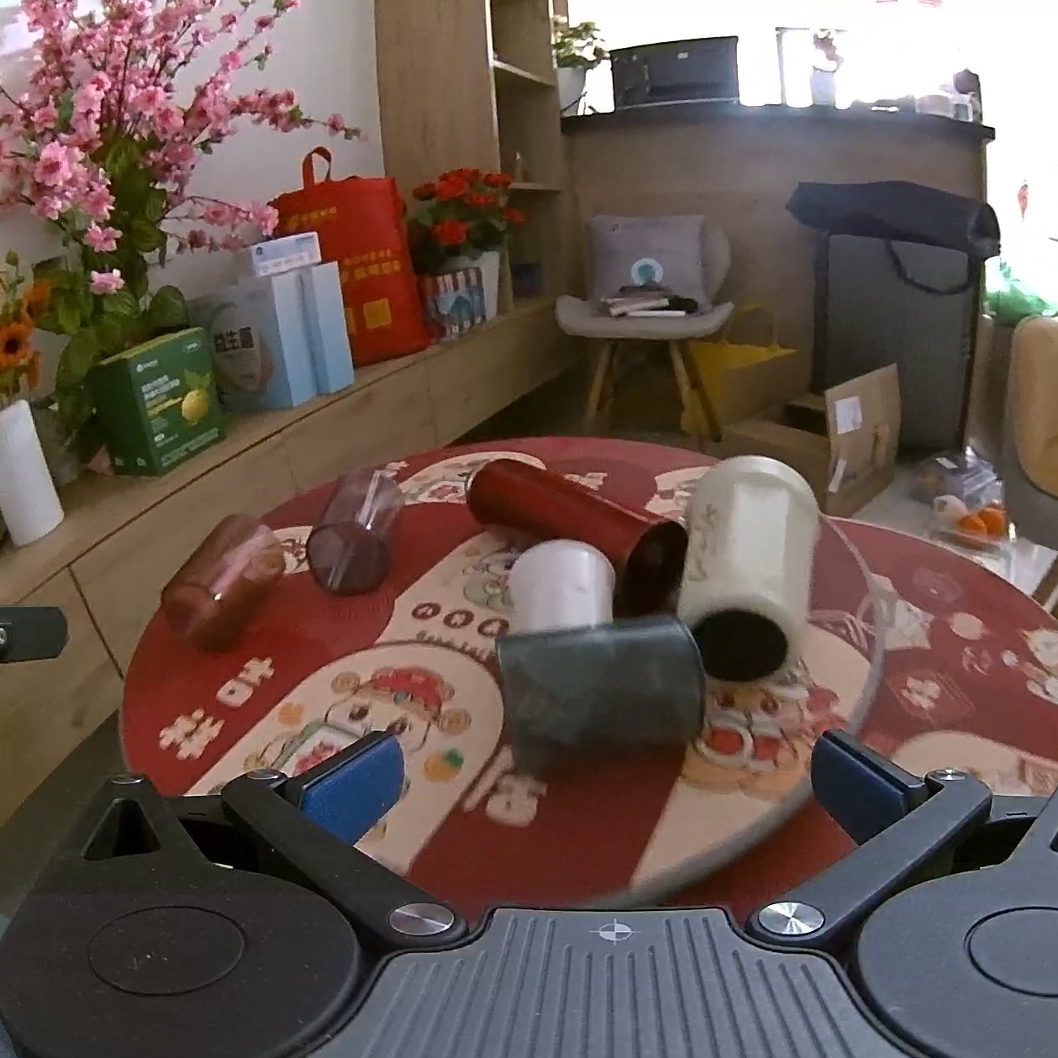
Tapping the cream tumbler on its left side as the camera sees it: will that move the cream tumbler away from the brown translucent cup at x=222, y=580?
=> Yes.
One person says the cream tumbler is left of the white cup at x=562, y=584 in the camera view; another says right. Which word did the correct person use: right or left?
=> Right.
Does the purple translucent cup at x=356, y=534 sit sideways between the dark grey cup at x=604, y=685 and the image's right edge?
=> No.
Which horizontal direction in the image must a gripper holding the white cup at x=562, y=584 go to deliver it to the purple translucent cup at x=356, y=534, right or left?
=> Left.
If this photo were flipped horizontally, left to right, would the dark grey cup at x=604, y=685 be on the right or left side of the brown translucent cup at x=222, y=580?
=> Left.
